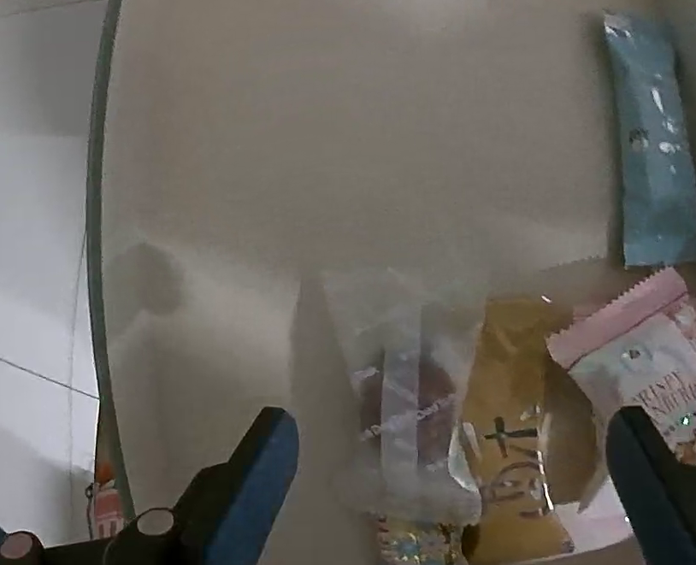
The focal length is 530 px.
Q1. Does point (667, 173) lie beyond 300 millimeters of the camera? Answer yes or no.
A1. No.

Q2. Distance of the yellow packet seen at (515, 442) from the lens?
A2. 147 millimeters.

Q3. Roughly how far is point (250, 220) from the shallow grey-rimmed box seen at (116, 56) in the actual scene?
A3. 69 millimeters.

